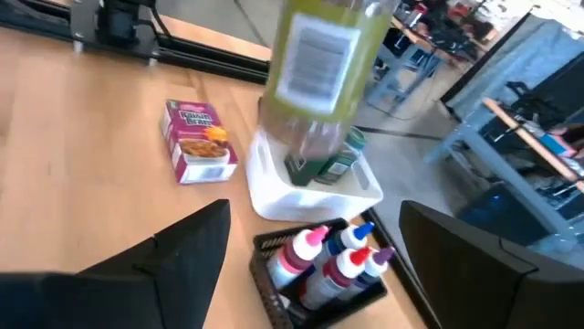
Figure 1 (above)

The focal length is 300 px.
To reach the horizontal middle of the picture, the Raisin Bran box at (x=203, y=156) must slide right.
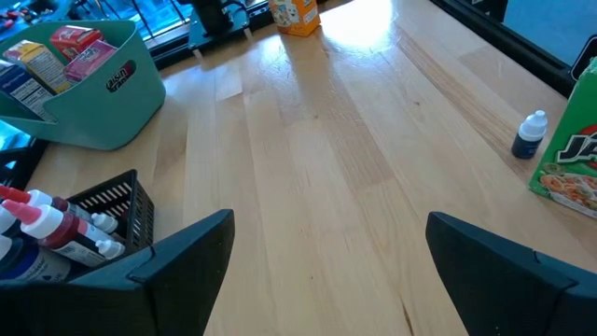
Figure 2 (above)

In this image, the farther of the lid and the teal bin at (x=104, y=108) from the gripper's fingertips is the teal bin.
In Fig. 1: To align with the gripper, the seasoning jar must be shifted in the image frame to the left.
